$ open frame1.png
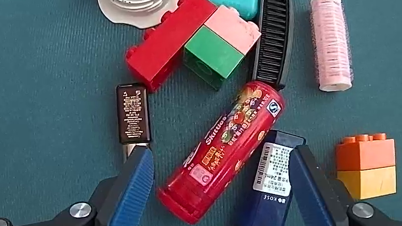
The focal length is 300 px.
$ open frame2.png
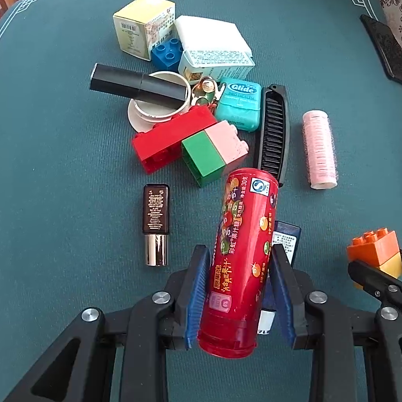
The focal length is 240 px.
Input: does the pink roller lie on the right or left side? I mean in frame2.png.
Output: Right.
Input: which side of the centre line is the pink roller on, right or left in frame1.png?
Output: Right.
